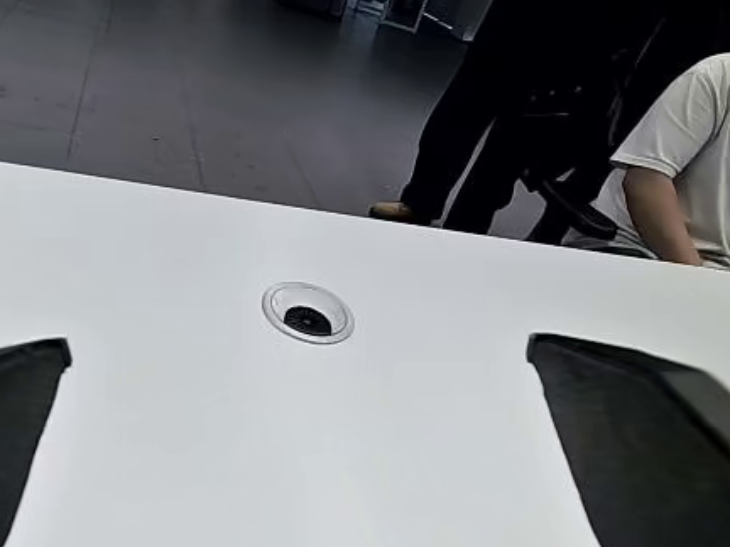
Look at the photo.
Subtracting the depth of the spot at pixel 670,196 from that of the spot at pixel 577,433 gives -1.024 m.
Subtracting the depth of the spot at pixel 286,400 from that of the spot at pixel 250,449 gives -0.036 m.
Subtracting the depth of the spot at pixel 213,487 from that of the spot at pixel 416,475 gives 0.041 m.
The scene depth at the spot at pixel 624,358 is 0.076 m.
